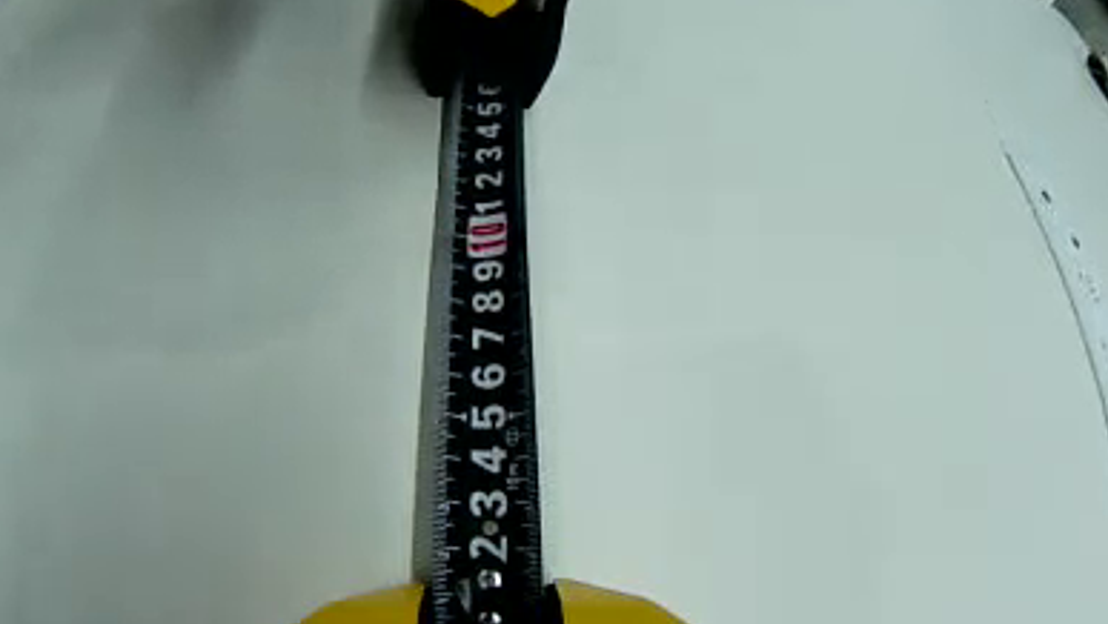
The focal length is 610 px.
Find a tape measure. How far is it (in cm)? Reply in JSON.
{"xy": [488, 468], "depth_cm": 12.6}
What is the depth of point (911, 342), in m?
0.179
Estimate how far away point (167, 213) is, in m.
0.162
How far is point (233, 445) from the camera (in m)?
0.135
